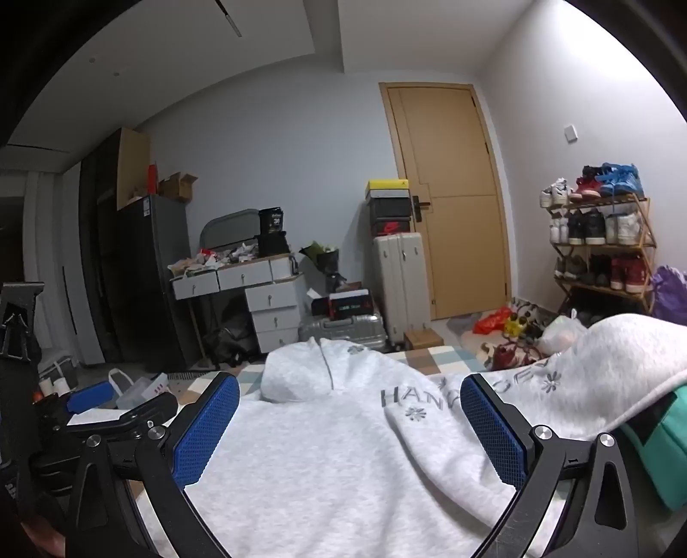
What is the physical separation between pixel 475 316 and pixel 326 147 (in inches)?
71.18

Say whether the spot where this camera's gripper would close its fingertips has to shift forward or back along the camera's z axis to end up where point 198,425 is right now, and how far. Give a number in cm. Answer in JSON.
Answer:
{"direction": "back", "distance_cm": 5.2}

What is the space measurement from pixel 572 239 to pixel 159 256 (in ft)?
8.355

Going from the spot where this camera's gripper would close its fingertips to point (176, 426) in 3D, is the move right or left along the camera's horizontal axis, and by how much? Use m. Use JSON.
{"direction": "left", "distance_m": 0.063}

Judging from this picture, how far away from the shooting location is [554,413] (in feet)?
0.904

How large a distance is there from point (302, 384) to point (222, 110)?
7.979 feet

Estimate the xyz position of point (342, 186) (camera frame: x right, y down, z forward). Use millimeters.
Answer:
(-65, -837, 1903)

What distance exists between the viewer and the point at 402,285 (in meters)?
1.558

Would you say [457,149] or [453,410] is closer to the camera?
[453,410]

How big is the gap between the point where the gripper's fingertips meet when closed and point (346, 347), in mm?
490

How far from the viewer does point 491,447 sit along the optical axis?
79 millimetres

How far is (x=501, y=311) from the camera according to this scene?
172.6cm

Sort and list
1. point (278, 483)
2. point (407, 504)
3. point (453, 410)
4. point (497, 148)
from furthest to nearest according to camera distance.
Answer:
point (497, 148) → point (453, 410) → point (278, 483) → point (407, 504)

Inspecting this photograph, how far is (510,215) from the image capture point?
194.1 cm

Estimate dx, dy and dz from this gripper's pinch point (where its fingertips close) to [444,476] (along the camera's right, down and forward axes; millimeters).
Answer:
(100, 157, 101)

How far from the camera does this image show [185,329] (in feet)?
5.777

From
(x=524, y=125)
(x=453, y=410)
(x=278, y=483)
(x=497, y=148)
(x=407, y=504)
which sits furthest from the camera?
(x=497, y=148)

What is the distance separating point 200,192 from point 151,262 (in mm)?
742

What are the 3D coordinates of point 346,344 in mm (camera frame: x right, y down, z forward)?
(-11, 111, 632)

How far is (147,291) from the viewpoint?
156.4 centimetres

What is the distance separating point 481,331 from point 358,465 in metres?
1.636

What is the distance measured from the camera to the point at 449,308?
83.42 inches

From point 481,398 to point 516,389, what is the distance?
1.128ft

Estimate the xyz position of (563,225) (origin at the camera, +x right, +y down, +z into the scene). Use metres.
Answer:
(1.099, -0.372, 1.022)

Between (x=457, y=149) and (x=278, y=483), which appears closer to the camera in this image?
(x=278, y=483)

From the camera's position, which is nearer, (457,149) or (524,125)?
(524,125)

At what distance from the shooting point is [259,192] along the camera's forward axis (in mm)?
1889
